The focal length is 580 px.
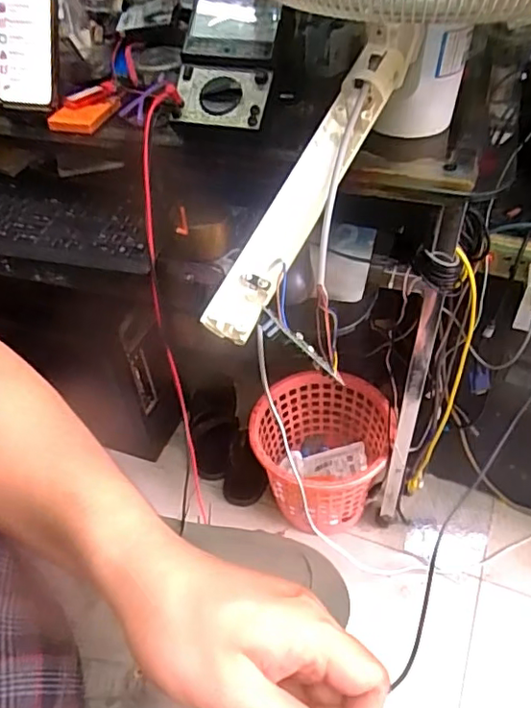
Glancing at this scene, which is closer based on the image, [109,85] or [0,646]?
[0,646]

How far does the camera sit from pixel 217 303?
1.713ft

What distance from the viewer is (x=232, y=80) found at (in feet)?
2.09

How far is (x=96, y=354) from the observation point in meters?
1.08

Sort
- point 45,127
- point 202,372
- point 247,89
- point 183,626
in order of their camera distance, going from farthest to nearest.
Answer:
1. point 202,372
2. point 45,127
3. point 247,89
4. point 183,626

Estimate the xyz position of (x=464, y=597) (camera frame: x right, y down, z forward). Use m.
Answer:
(0.385, 0.470, 1.089)

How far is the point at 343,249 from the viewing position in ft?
2.39

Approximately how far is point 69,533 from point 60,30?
69.5cm

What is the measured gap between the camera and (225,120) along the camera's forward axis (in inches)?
25.18

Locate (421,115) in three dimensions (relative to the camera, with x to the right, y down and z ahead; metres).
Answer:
(0.176, -0.268, 0.652)

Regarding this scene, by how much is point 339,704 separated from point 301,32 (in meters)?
0.80

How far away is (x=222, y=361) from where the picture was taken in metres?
1.33

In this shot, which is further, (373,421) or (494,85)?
(373,421)

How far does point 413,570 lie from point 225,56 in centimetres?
94.3

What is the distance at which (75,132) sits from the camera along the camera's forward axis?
71.2 cm

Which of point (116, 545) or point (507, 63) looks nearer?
point (116, 545)

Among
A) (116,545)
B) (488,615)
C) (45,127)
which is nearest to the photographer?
(116,545)

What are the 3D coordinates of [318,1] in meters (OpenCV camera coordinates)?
(0.047, -0.309, 0.513)

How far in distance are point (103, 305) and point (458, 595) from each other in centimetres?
85.2

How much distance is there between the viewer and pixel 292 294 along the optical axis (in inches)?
27.00

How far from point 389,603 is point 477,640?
6.70 inches

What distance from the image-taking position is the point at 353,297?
2.234 ft

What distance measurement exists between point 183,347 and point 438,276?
0.76 metres
